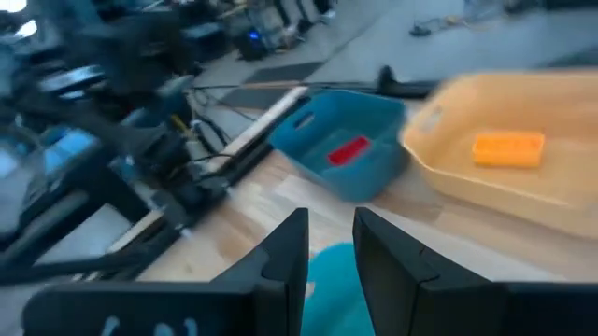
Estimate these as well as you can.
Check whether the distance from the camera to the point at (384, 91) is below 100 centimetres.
Yes
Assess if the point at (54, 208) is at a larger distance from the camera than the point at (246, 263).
Yes
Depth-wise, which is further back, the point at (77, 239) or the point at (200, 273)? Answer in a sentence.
The point at (77, 239) is further.
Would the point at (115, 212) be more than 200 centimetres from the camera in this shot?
No
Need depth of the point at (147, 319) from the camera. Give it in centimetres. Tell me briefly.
Close to 3.7 centimetres.
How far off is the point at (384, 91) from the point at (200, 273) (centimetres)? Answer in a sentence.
They're about 44.4 centimetres apart.
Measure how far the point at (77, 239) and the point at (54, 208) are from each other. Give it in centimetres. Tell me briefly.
roughly 10.6 centimetres
